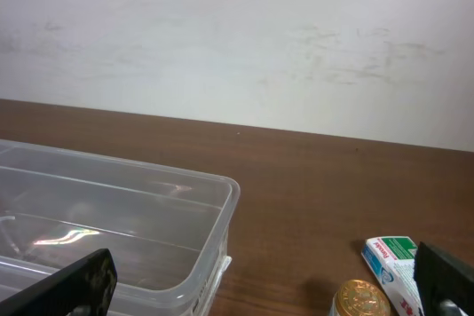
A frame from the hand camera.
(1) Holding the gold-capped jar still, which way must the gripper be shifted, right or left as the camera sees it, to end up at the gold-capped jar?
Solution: right
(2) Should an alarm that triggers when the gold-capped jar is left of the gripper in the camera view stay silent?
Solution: yes
